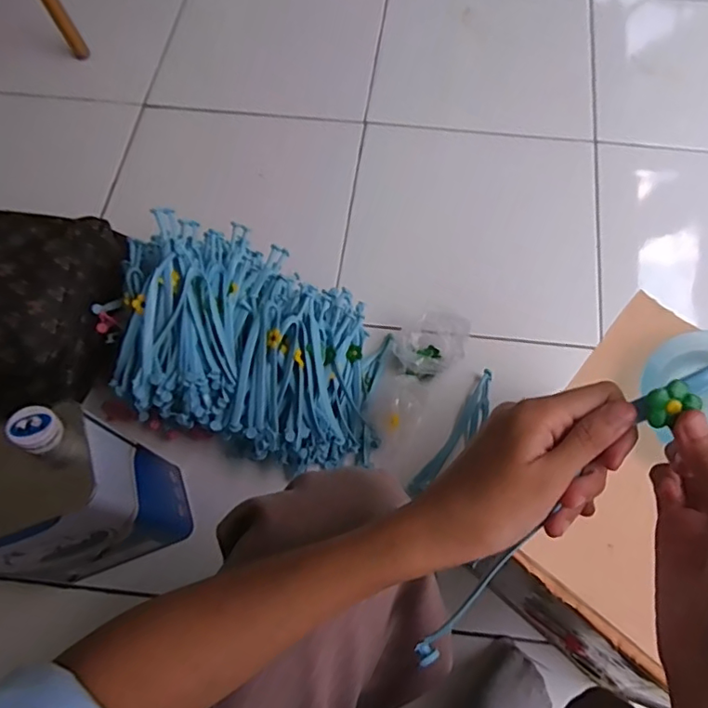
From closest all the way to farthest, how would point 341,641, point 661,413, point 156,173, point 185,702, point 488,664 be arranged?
point 661,413 < point 185,702 < point 341,641 < point 488,664 < point 156,173

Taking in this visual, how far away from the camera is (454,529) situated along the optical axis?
0.233m

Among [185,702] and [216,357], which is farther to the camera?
[216,357]

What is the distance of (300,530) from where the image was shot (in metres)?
0.292

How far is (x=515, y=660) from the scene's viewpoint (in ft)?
1.878

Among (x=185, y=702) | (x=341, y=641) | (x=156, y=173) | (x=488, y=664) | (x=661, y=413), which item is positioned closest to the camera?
(x=661, y=413)

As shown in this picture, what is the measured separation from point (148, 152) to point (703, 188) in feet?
3.072

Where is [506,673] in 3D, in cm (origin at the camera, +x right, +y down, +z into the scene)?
(17.3, 35.8, 56.5)

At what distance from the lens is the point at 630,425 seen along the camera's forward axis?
237 millimetres

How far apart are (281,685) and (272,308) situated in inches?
18.27

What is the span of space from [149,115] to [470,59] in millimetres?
617

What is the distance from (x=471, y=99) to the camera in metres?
1.148

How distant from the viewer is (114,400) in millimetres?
772

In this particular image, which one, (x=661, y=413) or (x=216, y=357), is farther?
(x=216, y=357)

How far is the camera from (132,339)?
66.7cm

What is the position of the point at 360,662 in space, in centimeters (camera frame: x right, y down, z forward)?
(0.5, 18.4, 30.8)

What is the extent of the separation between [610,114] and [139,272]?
836 mm

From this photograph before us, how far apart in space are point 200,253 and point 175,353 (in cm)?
12.3

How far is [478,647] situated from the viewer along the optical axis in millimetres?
601

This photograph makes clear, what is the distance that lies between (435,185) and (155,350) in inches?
21.13

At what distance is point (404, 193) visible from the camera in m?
0.915

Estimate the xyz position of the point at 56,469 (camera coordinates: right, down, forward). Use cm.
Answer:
(-26.3, 10.8, 50.6)
